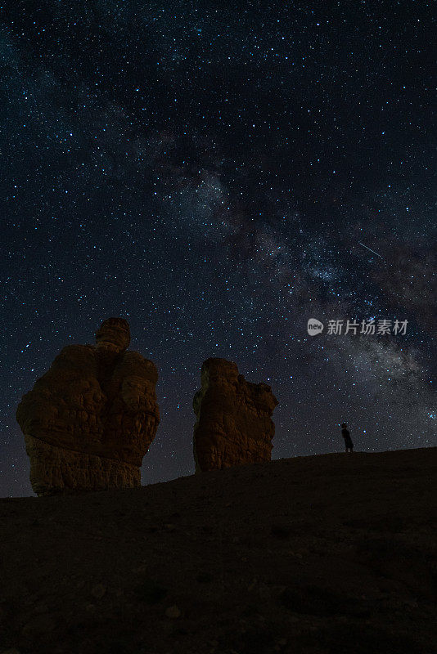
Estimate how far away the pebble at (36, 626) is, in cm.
425.8
